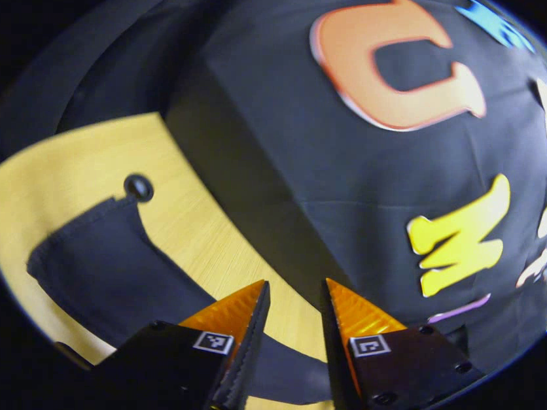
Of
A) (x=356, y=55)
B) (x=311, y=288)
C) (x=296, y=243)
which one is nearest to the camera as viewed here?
(x=356, y=55)

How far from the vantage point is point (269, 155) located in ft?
1.033

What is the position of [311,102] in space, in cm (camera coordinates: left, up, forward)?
(-5.0, 16.5, 26.1)

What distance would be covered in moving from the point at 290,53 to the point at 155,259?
0.384m

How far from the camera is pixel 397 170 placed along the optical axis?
0.287 metres

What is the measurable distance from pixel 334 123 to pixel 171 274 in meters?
0.345

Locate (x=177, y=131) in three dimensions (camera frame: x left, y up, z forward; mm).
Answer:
(194, 160, 360)

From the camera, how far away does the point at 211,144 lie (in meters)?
0.339

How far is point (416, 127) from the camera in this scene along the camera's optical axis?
0.244 meters

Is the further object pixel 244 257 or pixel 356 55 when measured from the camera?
pixel 244 257

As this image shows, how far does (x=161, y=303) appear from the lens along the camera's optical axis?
22.2 centimetres

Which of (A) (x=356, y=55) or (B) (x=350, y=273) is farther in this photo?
(B) (x=350, y=273)

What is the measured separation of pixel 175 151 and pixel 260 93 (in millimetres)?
227

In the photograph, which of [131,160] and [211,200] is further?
[211,200]

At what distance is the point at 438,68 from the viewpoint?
0.599ft

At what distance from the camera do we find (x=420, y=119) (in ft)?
0.777

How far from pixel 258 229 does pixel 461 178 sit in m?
0.419

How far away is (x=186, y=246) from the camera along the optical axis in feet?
1.055

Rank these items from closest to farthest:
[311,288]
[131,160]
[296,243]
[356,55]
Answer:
[356,55], [131,160], [296,243], [311,288]

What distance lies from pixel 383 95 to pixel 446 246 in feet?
1.296

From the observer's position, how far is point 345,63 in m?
0.221

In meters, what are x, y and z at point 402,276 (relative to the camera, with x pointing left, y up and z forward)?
(-0.315, -0.209, 0.421)

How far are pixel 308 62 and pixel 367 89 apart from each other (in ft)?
0.315
